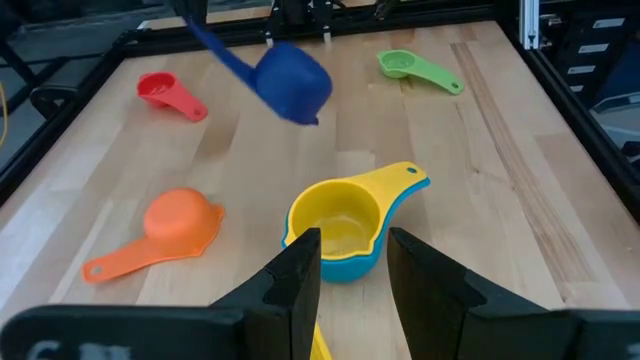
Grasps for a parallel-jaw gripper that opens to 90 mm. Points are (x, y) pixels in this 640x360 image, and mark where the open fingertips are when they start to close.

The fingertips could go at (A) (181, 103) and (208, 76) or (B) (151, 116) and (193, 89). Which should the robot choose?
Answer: B

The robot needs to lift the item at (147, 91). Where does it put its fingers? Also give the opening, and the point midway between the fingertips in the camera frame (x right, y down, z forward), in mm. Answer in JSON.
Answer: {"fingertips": [[159, 115], [190, 86]], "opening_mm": 77, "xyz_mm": [-235, -133, 514]}

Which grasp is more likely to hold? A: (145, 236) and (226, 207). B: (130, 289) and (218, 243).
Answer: A

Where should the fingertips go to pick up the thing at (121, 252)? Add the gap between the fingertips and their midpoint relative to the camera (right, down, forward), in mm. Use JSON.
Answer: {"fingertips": [[180, 263], [207, 195]], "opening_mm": 85, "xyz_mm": [-135, 45, 343]}

